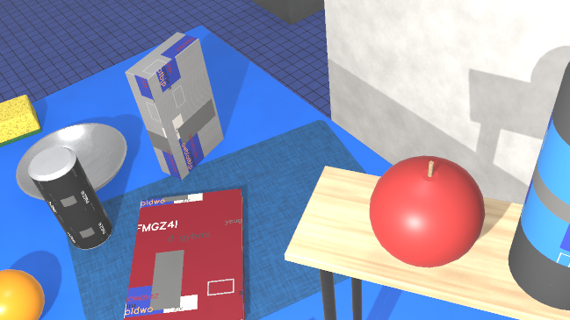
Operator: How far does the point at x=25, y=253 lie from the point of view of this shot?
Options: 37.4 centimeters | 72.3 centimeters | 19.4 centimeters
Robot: 72.3 centimeters
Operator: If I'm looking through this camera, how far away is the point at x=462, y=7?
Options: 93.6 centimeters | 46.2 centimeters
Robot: 93.6 centimeters
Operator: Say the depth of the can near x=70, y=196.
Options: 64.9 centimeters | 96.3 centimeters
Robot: 64.9 centimeters
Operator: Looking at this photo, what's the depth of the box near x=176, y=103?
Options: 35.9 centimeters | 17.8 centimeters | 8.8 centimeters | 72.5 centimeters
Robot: 72.5 centimeters
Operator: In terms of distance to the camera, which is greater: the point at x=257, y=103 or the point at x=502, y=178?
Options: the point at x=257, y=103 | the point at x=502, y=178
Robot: the point at x=502, y=178
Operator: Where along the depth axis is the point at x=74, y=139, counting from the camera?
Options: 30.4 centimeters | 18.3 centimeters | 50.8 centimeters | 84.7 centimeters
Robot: 84.7 centimeters
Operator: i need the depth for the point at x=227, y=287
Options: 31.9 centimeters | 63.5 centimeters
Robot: 63.5 centimeters
